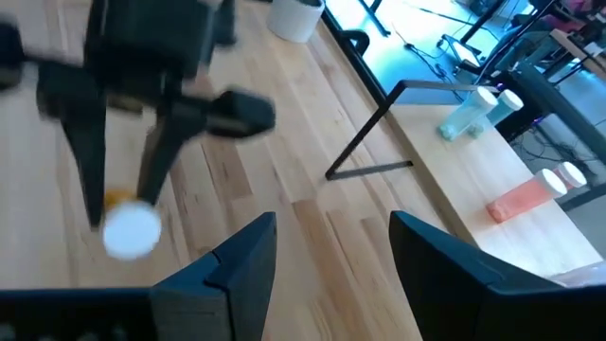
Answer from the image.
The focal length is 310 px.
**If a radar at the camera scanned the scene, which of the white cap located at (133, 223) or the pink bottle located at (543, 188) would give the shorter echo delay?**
the white cap

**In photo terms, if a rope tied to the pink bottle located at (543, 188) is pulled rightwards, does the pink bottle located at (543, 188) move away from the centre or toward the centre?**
away from the centre

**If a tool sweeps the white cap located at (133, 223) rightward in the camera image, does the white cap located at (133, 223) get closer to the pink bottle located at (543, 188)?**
yes

